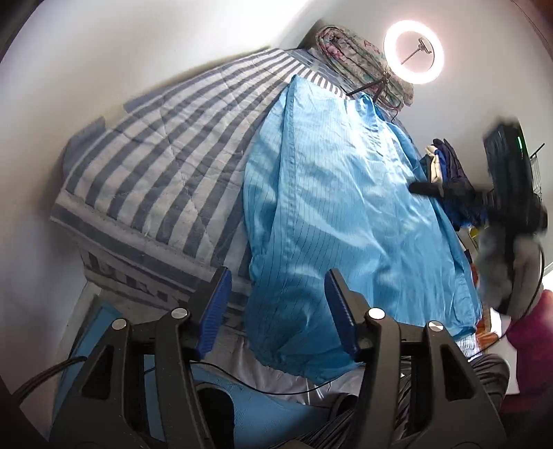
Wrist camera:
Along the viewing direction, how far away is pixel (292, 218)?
15 cm.
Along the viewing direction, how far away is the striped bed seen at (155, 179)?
13 cm.
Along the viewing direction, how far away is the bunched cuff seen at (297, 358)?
13 cm.
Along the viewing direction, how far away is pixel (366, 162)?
37 cm.
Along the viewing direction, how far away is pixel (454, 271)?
39 cm.
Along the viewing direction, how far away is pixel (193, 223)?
14 cm.
